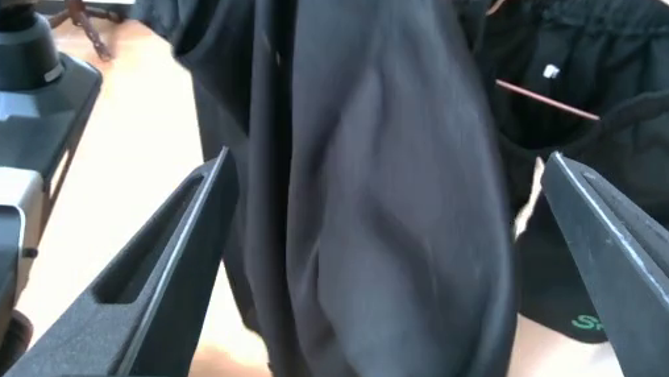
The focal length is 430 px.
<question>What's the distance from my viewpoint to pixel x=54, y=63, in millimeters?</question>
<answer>About 529 millimeters.</answer>
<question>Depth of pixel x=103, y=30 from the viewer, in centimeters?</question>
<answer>Its depth is about 221.5 centimeters.</answer>
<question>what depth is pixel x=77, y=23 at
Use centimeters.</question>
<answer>About 212.6 centimeters from the camera.</answer>
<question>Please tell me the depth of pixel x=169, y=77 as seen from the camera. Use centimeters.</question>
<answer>Roughly 200.5 centimeters.</answer>
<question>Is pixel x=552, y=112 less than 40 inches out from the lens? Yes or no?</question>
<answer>yes</answer>
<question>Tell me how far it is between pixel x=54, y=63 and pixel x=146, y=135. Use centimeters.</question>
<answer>About 125.4 centimeters apart.</answer>
